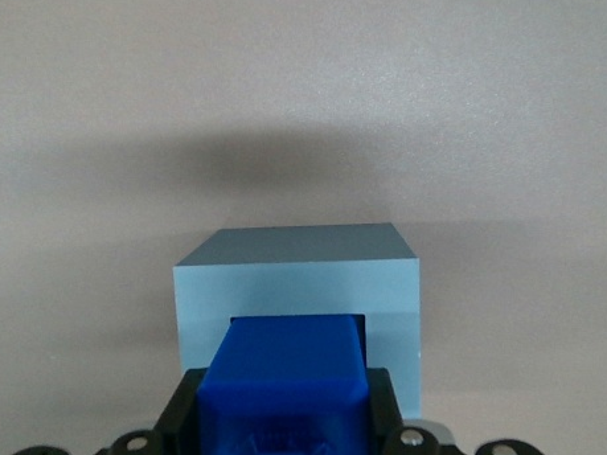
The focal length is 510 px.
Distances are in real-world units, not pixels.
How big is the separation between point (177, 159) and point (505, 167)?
6.58 inches

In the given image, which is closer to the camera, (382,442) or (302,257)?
(382,442)

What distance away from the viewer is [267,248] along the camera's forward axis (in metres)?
0.21

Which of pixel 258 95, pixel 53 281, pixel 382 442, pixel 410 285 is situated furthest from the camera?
pixel 53 281

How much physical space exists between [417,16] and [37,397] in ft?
0.94

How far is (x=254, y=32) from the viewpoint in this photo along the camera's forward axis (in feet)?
0.82

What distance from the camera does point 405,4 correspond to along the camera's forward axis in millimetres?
243

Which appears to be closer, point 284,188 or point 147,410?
point 284,188

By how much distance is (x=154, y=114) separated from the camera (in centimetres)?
25.9

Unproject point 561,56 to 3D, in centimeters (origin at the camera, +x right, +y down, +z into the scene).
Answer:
(12.8, -8.5, 24.3)

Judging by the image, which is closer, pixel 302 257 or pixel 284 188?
pixel 302 257

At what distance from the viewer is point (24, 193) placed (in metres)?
0.27

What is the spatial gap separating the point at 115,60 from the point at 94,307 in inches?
5.11

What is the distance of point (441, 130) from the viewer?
252mm

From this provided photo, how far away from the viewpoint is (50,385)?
286 mm

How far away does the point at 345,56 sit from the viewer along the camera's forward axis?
0.817 ft

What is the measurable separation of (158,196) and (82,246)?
0.05 m

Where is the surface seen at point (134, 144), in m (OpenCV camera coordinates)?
(-0.086, -0.042, 0.262)

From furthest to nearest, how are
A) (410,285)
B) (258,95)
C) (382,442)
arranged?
(258,95) > (410,285) > (382,442)

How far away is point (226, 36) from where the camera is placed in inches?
9.86

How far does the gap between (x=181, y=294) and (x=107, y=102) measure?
0.408ft

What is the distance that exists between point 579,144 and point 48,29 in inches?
10.78

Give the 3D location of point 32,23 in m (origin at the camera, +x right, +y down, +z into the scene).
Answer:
(-0.136, -0.102, 0.254)
